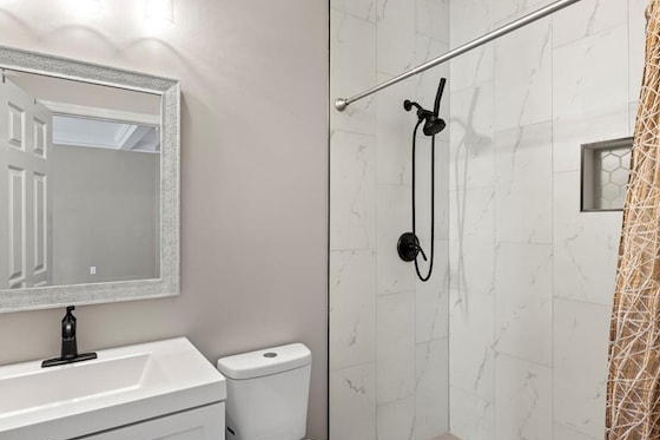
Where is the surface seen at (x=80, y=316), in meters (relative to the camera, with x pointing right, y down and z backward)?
(-0.87, 0.34, -1.31)

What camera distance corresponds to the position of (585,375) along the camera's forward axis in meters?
1.76

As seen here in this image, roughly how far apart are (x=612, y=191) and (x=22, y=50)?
2.31 metres

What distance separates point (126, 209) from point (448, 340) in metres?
1.90

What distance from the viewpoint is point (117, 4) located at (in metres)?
1.36

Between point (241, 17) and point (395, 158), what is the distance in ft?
3.31

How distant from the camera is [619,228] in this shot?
5.46 ft

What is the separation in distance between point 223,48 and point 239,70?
0.33 feet

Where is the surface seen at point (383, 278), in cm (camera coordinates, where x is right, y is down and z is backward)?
(28, 31, -205)

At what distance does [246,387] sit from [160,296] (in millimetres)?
476

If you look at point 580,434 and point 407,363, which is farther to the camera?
point 407,363

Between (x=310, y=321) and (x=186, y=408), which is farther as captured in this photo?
(x=310, y=321)

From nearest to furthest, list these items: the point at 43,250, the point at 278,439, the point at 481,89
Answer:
the point at 43,250 → the point at 278,439 → the point at 481,89

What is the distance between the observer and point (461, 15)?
2.34m

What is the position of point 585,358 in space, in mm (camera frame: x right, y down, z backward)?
(1124, 610, -1761)

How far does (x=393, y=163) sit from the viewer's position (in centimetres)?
209

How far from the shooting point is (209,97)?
1557mm

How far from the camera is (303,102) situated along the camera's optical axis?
5.94ft

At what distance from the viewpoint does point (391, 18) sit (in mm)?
2112

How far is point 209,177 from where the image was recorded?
5.11 ft

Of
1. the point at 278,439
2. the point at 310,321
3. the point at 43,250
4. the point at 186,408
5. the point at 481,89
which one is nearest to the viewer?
the point at 186,408

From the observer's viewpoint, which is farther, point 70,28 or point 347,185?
point 347,185

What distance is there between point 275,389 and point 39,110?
1.31 m
